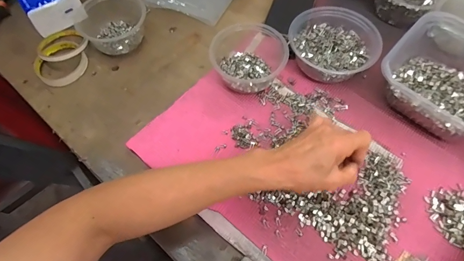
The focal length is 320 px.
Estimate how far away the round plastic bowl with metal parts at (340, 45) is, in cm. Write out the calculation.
Edges: (289, 43), (382, 43)
True size ≈ 14.9 cm
Apparent size = 382 - 289 = 93 px
Distance from the camera = focal length · true size / apparent size = 320 · 14.9 / 93 = 51.3 cm
